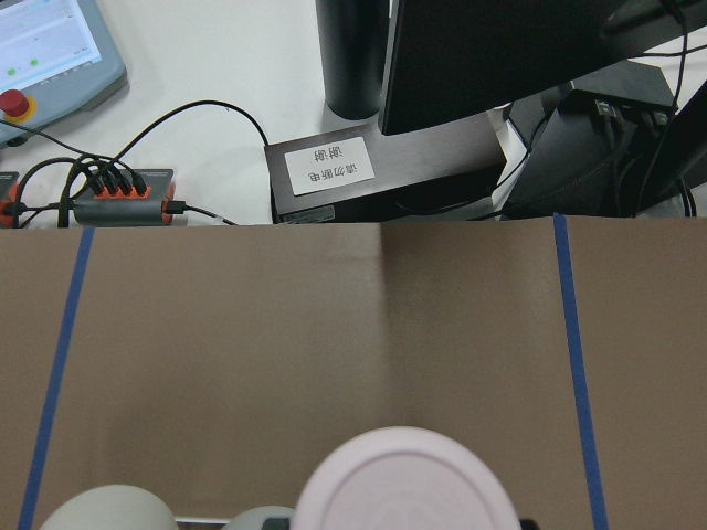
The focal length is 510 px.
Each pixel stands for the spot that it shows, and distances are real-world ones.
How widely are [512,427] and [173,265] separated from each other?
0.965 ft

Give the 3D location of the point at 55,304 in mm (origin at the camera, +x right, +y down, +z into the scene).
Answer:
(-243, 33, 415)

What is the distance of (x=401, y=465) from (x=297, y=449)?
0.820ft

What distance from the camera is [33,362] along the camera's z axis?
39.8 cm

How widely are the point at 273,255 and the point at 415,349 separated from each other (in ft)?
0.458

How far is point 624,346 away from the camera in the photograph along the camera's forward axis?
390mm

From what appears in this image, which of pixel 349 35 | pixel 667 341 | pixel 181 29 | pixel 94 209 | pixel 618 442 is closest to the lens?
pixel 618 442

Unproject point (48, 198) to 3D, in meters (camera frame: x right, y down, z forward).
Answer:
(-0.340, -0.072, 0.565)

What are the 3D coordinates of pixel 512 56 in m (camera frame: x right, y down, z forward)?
(0.117, -0.154, 0.379)

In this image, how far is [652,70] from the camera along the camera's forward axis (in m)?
0.562

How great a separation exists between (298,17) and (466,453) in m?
0.645

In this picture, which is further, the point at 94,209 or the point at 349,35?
the point at 94,209

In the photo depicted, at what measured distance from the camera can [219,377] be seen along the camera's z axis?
390mm

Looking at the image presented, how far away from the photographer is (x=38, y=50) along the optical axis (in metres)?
0.608

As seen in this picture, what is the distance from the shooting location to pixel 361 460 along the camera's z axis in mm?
140

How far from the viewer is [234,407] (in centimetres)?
38.1

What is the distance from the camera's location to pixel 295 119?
0.600 metres

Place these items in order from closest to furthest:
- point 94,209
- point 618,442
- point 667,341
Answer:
point 618,442
point 667,341
point 94,209

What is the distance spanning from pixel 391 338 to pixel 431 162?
0.189 meters

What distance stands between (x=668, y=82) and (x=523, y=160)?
7.89 inches

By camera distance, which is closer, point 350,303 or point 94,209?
point 350,303

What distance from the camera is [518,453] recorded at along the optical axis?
36.5 centimetres

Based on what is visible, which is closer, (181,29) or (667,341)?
(667,341)
